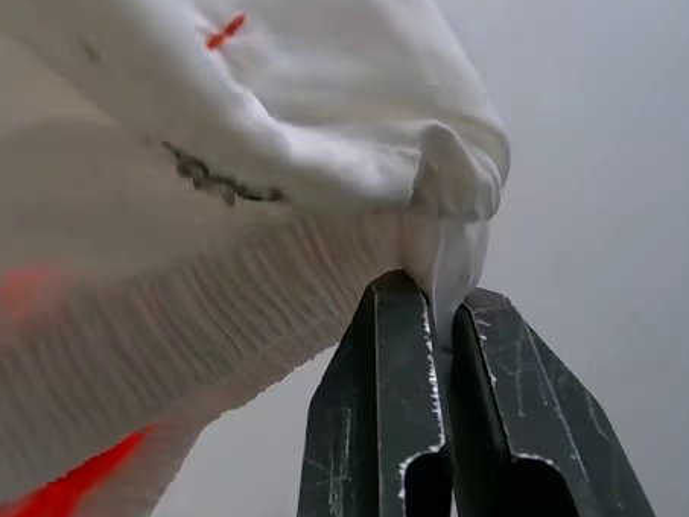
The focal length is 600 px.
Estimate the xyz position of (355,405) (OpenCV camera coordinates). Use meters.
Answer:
(0.001, 0.016, 0.065)

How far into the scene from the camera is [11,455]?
0.119 metres

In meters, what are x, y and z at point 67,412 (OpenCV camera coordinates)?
(-0.053, 0.030, 0.118)

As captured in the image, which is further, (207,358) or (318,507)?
(207,358)

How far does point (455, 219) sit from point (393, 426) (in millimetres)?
33

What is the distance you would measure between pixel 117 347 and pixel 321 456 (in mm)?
69

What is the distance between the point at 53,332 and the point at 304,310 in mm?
52

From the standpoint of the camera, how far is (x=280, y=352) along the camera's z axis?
4.36 inches

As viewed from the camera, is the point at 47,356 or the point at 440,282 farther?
the point at 47,356

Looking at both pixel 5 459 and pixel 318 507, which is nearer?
pixel 318 507

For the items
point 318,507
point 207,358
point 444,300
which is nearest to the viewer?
point 318,507

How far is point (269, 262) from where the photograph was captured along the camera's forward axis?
0.104m

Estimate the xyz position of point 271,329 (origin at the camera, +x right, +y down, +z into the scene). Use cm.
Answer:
(-1.3, 1.3, 10.8)

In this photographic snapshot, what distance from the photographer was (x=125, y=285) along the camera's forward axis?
11.6 cm

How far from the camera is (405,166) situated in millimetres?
86

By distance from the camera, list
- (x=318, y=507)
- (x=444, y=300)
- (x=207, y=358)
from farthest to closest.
(x=207, y=358) → (x=444, y=300) → (x=318, y=507)

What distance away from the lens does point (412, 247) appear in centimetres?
8.5

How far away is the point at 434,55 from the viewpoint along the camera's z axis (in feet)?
0.315

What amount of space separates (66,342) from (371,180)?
0.072 meters

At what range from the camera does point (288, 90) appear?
98mm

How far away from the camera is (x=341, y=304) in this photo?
103 millimetres

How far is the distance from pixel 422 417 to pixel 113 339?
0.075 metres
